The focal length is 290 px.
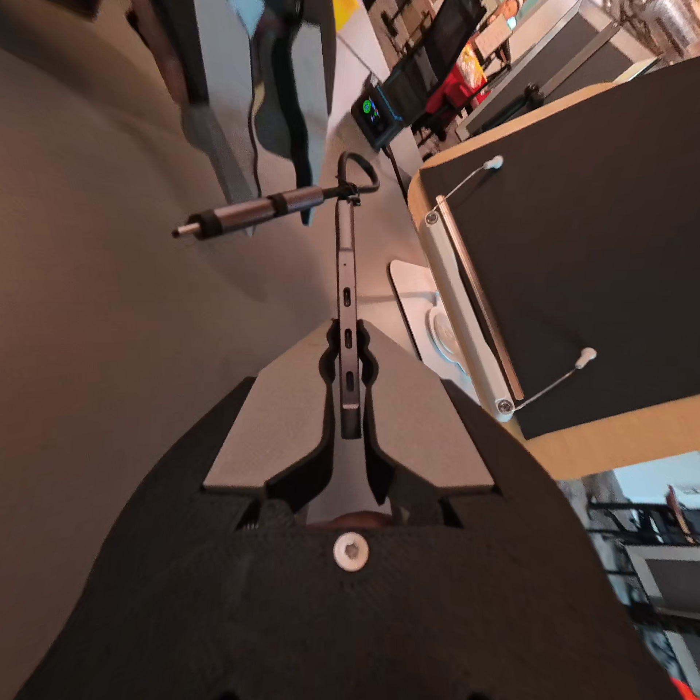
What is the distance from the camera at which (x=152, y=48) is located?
143 millimetres

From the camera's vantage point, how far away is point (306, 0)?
6.04 inches

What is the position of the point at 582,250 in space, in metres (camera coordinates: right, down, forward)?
(0.215, -0.092, 0.273)

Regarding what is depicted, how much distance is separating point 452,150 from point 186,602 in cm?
38.8

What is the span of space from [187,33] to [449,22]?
279.5cm

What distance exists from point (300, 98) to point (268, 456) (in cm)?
19.6

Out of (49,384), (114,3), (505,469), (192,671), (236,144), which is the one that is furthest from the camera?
(114,3)

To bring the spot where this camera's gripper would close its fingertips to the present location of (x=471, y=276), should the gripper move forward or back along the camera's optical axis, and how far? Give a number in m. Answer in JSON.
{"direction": "forward", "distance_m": 0.133}

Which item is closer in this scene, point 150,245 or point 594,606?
point 594,606

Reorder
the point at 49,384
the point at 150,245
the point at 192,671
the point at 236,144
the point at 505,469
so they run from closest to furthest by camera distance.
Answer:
the point at 192,671, the point at 505,469, the point at 49,384, the point at 236,144, the point at 150,245

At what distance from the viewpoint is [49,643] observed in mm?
108

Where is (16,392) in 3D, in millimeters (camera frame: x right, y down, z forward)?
(-140, 18, 123)

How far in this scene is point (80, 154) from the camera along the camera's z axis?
172 mm

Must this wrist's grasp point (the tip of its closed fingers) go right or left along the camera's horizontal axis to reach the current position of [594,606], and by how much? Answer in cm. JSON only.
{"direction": "right", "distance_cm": 3.9}

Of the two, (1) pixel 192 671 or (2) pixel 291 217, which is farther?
(2) pixel 291 217

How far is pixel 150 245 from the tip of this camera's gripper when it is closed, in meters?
0.137

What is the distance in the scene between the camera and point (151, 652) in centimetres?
3.9

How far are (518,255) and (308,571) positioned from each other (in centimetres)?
31.7

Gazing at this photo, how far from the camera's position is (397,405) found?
85 millimetres

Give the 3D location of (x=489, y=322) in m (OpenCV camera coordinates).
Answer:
(0.133, -0.026, 0.278)

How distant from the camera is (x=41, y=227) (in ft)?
0.485

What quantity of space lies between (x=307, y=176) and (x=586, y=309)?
0.265 m

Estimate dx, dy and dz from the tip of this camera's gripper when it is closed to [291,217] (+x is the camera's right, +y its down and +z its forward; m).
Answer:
(-0.057, -0.115, 0.134)

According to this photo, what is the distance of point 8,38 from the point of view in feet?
0.544

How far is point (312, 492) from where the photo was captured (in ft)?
0.239

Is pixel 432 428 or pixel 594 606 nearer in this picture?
pixel 594 606

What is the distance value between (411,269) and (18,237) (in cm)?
38.5
